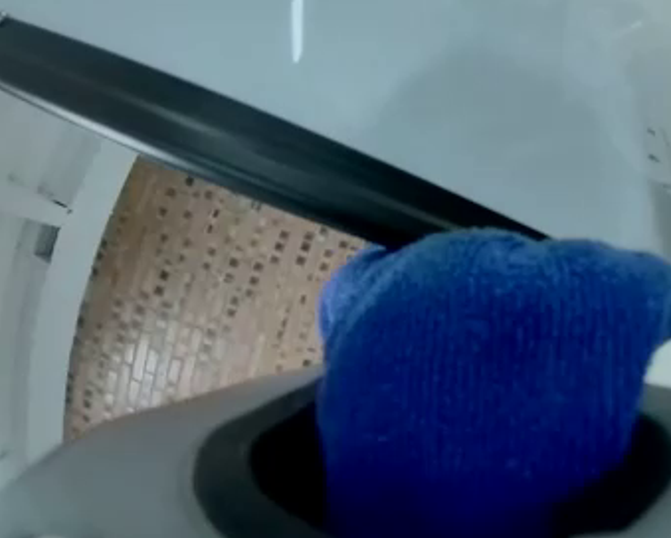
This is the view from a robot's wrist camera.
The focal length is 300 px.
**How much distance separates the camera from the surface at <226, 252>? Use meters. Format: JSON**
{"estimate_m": 1.377}

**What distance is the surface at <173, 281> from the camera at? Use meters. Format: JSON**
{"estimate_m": 1.337}

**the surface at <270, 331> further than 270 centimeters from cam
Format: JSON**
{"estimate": false}

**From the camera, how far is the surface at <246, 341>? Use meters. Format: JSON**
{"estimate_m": 1.372}

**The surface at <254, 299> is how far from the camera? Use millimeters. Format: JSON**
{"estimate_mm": 1389}

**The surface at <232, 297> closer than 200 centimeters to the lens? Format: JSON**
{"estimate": true}

